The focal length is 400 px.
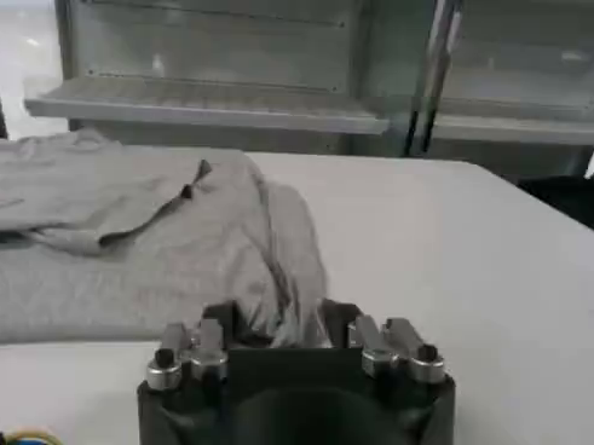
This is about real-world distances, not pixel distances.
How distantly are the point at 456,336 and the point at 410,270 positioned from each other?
0.07m

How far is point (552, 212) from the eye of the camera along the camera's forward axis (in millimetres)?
434

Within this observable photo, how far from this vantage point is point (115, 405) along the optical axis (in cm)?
16.7

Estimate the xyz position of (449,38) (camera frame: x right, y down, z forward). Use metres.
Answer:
(0.334, -0.405, 0.905)

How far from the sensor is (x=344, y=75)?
1367mm

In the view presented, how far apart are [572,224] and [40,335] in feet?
1.52

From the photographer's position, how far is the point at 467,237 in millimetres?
359

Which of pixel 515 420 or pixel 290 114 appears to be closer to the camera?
pixel 515 420

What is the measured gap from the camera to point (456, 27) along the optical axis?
35.51 inches

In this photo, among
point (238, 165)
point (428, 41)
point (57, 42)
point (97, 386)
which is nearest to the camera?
point (97, 386)

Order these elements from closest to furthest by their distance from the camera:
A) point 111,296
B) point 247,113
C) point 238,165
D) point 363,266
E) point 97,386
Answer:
1. point 97,386
2. point 111,296
3. point 363,266
4. point 238,165
5. point 247,113

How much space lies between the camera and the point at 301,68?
1.34 metres

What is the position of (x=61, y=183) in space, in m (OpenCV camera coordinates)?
(-0.221, -0.037, 0.361)

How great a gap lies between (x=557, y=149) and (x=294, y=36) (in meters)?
1.08

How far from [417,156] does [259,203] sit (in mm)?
763

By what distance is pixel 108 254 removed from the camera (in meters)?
0.27

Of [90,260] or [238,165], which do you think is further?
[238,165]

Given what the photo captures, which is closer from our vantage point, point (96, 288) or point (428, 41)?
point (96, 288)

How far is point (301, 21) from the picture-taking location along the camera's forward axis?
1.27 meters

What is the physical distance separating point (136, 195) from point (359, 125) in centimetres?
82.9

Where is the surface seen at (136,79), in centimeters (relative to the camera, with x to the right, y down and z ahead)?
(-50.3, -44.6, 122.5)

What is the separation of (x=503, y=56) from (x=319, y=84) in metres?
0.65

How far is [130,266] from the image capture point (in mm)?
260
